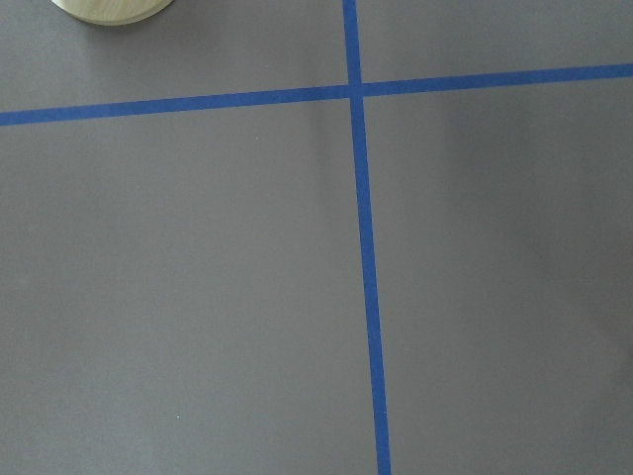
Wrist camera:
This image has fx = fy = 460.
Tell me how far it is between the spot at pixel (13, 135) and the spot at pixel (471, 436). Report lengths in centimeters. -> 41.1 cm
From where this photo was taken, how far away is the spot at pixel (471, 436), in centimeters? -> 34.5 cm
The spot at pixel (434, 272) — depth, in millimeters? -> 342 mm
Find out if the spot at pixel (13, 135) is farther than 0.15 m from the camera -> yep
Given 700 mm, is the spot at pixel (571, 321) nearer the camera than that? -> yep
